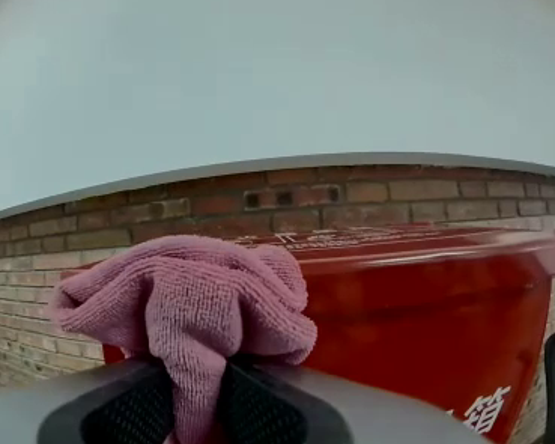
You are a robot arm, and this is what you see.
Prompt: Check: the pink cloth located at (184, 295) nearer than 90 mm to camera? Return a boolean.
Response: True

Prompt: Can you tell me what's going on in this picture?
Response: A gripper holds a crumpled pink cloth near a shiny red box with white writing, with a brick wall behind it.

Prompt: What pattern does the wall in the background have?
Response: Rows of bricks

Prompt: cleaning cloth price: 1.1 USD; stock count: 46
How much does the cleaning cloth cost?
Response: 1.1 USD

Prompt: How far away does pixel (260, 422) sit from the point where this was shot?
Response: 64 mm.

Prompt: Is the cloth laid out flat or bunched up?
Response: Bunched up

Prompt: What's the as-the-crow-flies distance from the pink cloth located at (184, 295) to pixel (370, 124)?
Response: 490 mm.

